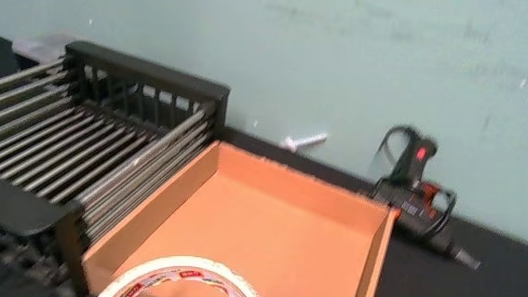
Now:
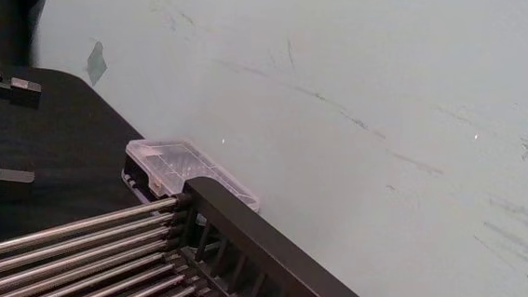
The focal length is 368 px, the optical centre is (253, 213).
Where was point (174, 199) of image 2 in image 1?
[61, 60]
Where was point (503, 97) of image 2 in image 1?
out of view
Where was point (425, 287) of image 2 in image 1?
[252, 68]
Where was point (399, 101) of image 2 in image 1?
out of view
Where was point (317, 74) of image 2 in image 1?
out of view
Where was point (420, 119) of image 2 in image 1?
out of view
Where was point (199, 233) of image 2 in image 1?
[94, 86]
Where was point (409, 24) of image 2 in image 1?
out of view
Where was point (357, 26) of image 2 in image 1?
out of view
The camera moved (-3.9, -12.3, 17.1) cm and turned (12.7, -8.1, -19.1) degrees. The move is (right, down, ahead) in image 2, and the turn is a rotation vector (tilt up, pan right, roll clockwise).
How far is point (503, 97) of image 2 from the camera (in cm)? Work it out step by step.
In image 1: out of view, so can't triangulate
Estimated depth ~ 24.8 cm
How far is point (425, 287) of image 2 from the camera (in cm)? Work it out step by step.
In image 1: (252, 68)
Lens distortion: small
With the camera's turn undone = (252, 68) rotated by (-12.7, 8.1, 19.1) degrees = (335, 169)
Disparity in y = 169 - 287 = -118 px
Pixels from centre = 169 - 213 = -44 px
Depth = (focal length * move down - pixels from centre * move ahead) / disparity = (368 * (-12.3) - (-44) * 17.1) / (-118) = (-4526.4 - (-752.4)) / (-118) = -3774 / (-118) = 32.0 cm
